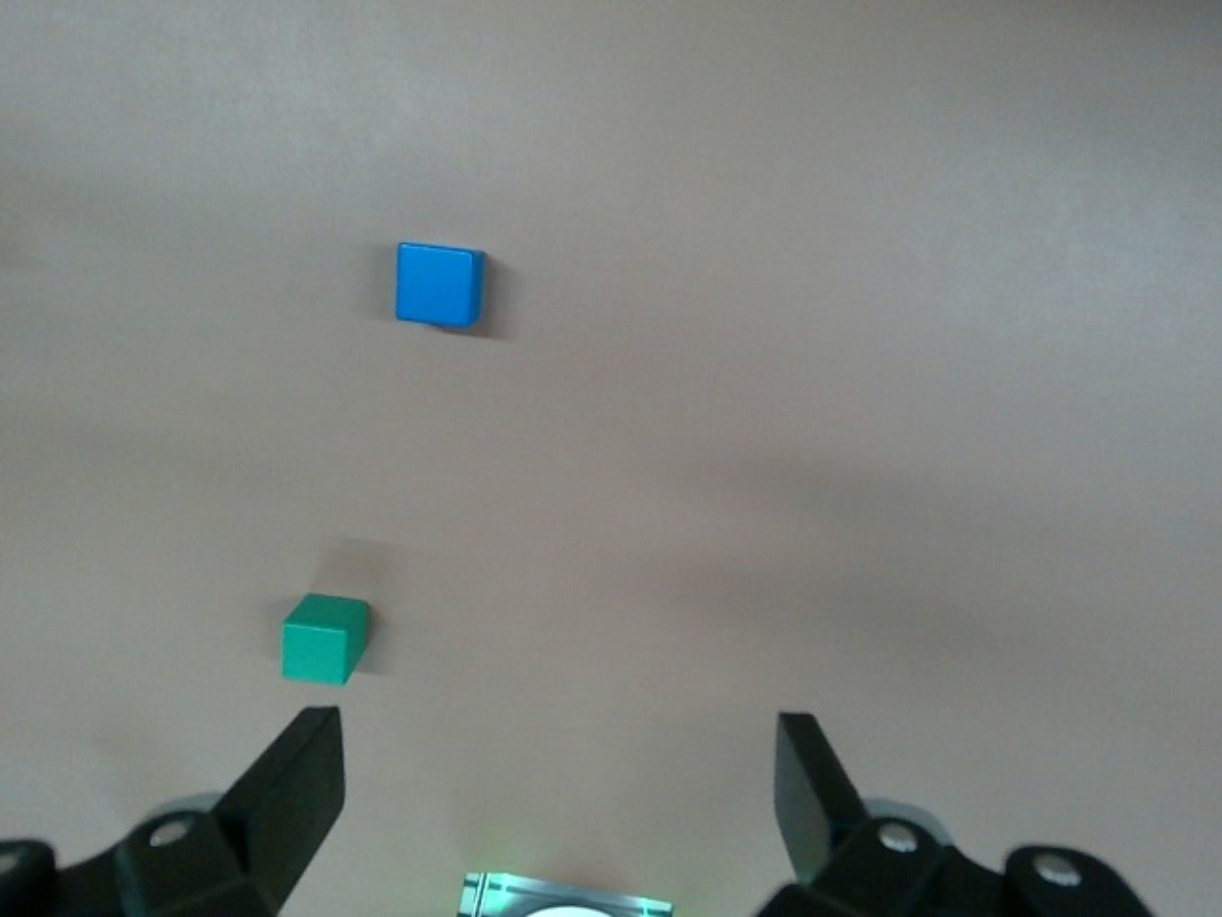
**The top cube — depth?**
18.9 inches.

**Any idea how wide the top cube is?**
2.1 inches.

